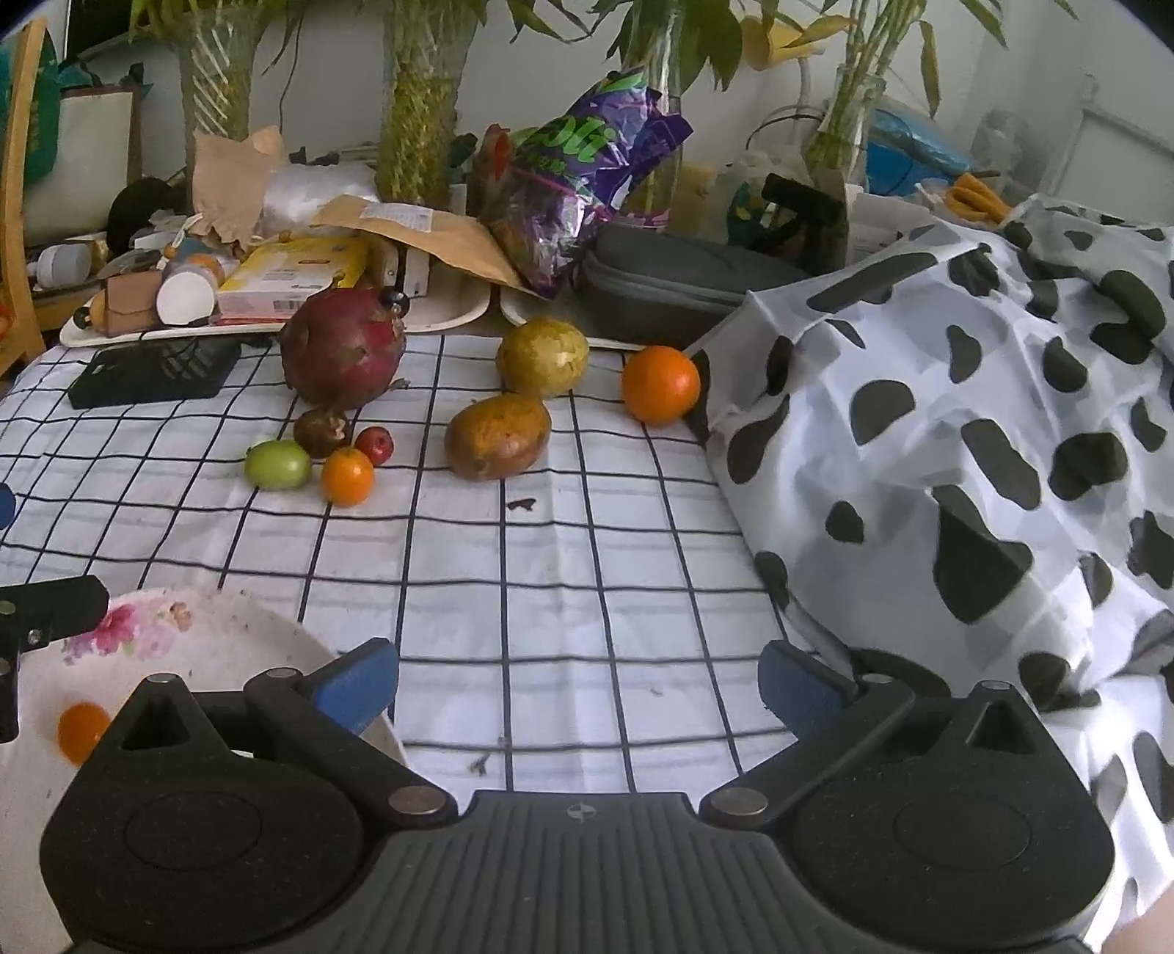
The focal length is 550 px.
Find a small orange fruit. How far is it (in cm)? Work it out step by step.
Pixel: (662, 382)
Endpoints: (625, 407), (692, 362)
Span in pixels = sqrt((692 - 625)^2 + (407 - 362)^2) = 81 px
Real span: about 5.2 cm
Depth = focal length * real span / span in pixels = 550 * 5.2 / 81 = 35.3 cm
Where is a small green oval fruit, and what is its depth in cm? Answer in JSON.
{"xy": [275, 465], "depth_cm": 25.7}
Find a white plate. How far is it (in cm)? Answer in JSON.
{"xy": [218, 641], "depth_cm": 18.4}
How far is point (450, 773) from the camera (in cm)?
18.6
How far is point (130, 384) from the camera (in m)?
0.30
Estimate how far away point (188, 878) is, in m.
0.03
